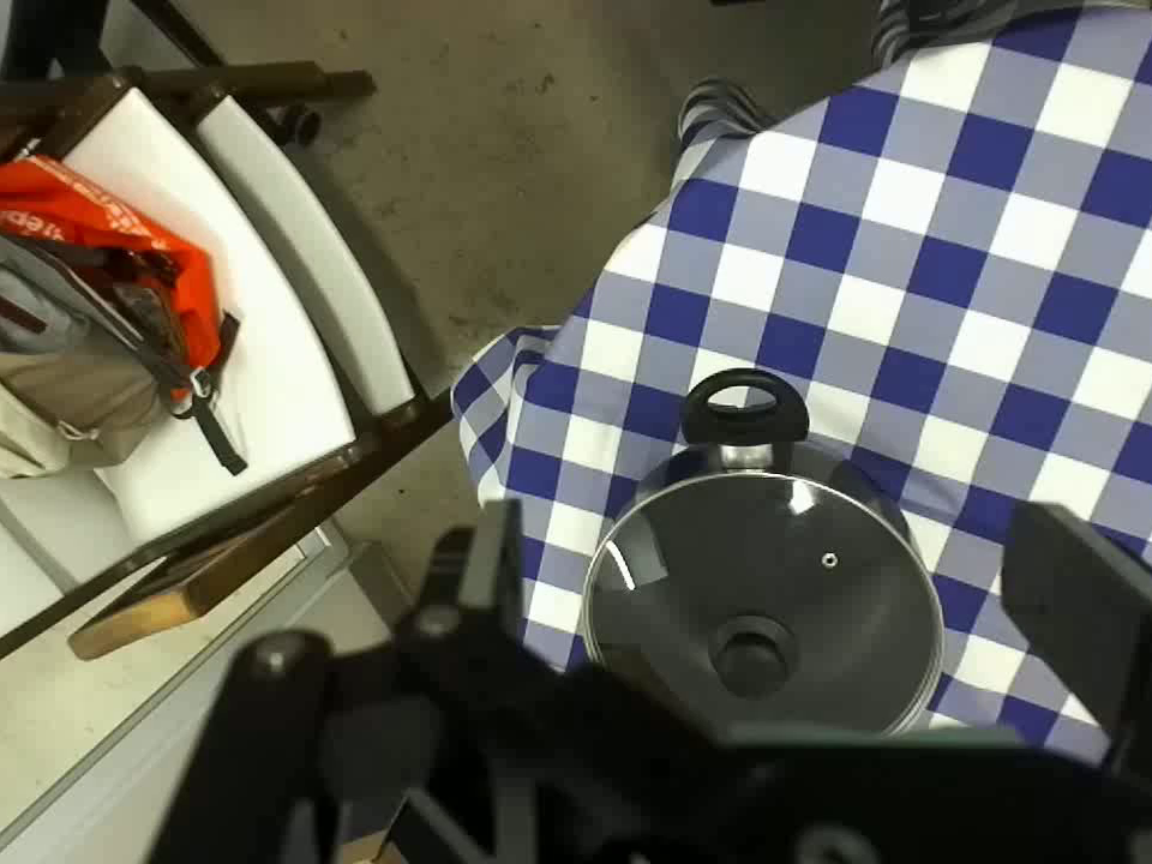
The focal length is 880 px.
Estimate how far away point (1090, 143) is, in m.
0.571
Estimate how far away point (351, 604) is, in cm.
168.0
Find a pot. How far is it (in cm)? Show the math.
Pixel: (761, 613)
Edges: (637, 491), (939, 668)
Size in pixels = √((939 − 637)² + (668 − 491)²) = 350 px
Physical size ≈ 23.5 cm
Distance = focal length × physical size / size in pixels = 880 × 23.5 / 350 = 59.1 cm
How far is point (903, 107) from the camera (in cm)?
58.9
